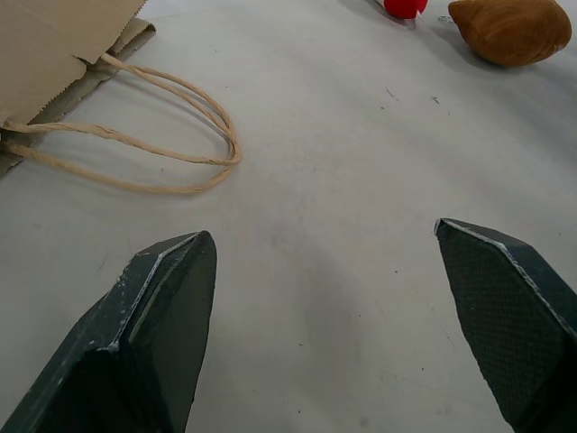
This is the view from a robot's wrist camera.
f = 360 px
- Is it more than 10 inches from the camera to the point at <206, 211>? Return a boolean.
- False
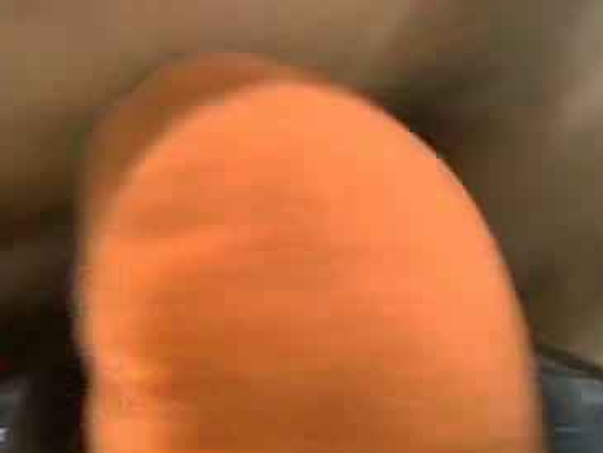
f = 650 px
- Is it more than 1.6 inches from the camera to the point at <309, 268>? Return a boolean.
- True
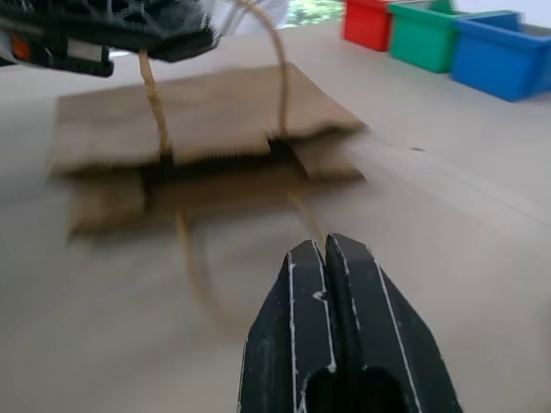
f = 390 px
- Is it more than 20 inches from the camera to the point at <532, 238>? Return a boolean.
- False
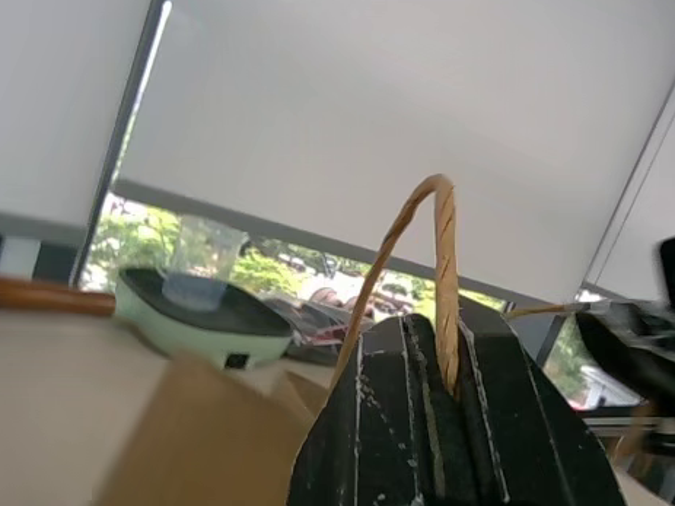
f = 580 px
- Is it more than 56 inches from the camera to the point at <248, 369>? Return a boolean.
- False
